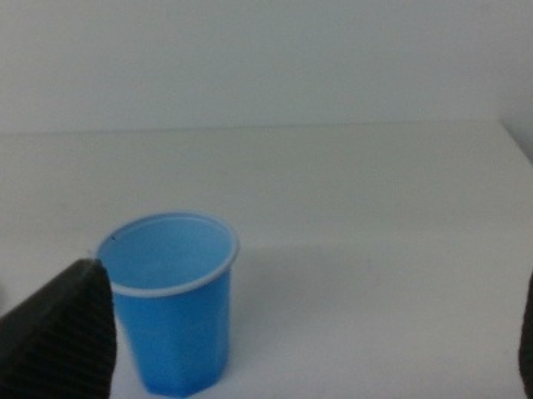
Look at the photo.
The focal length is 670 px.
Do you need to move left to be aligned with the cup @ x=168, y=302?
yes
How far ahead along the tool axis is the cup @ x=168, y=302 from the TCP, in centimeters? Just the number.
16.3
